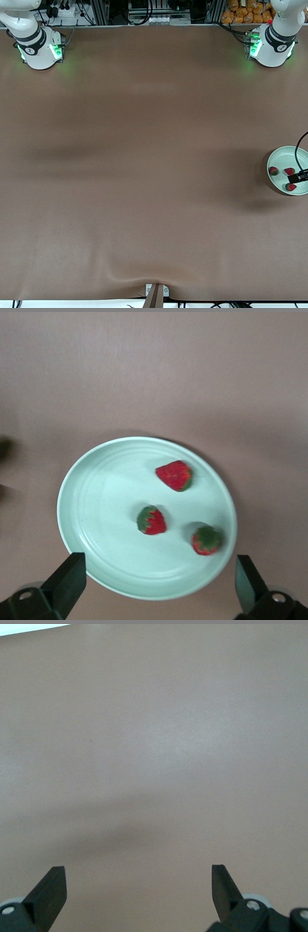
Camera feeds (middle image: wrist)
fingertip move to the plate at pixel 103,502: left 77 millimeters / up 14 millimeters / forward 138 millimeters
